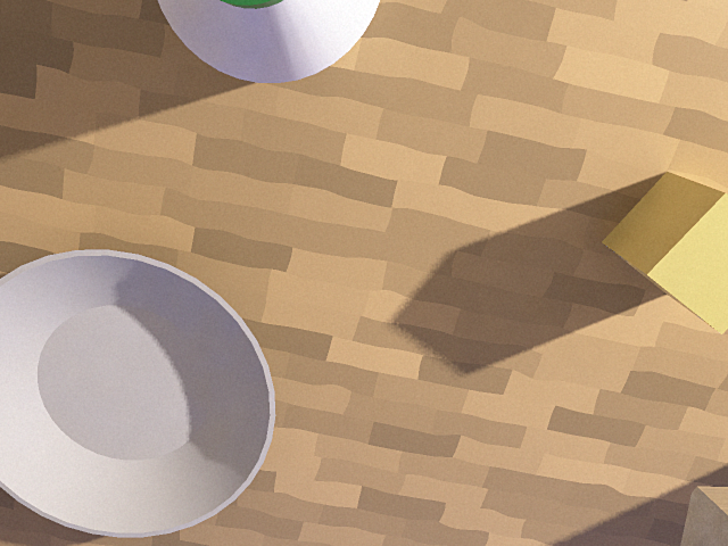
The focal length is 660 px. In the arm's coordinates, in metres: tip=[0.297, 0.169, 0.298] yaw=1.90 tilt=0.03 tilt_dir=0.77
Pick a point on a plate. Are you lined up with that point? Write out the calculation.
Plate: at (112, 393)
Spot straight below the gripper: (327, 176)
Error right in the picture: about -0.118 m
Error up in the picture: about -0.123 m
Picture right, in the arm's axes = (cos(yaw), sin(yaw)) = (cos(1.90), sin(1.90)) = (-0.323, 0.946)
Picture up, in the arm's axes = (-sin(yaw), cos(yaw)) = (-0.946, -0.323)
Move = error right * picture right + error up * picture up = -0.118 * (-0.323, 0.946) + (-0.123) * (-0.946, -0.323) = (0.154, -0.072) m
New position = tip + move = (0.297, 0.169) + (0.154, -0.072) = (0.451, 0.097) m
Distance to move = sqrt(0.154^2 + (-0.072)^2) = 0.170 m
Lined up (within 0.02 m)? 0.170 >= 0.02, so no
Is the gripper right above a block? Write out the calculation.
Block: at (701, 249)
Spot straight below the gripper: (327, 176)
Error right in the picture: about 0.163 m
Error up in the picture: about -0.021 m
Picture right, in the arm's axes = (cos(yaw), sin(yaw)) = (cos(1.90), sin(1.90)) = (-0.323, 0.946)
Picture up, in the arm's axes = (-sin(yaw), cos(yaw)) = (-0.946, -0.323)
Move = error right * picture right + error up * picture up = 0.163 * (-0.323, 0.946) + (-0.021) * (-0.946, -0.323) = (-0.033, 0.161) m
New position = tip + move = (0.297, 0.169) + (-0.033, 0.161) = (0.264, 0.330) m
Distance to move = sqrt((-0.033)^2 + 0.161^2) = 0.164 m
Lined up (within 0.02 m)? 0.164 >= 0.02, so no
